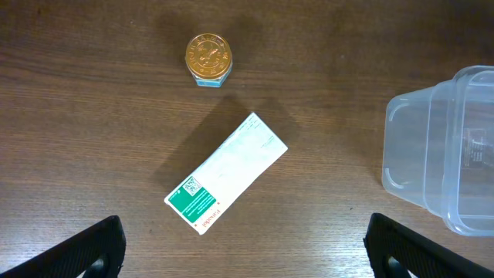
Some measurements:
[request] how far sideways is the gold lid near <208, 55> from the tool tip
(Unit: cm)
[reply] It's 3.4 cm left.
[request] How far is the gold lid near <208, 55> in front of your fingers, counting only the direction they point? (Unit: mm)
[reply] Approx. 156 mm.
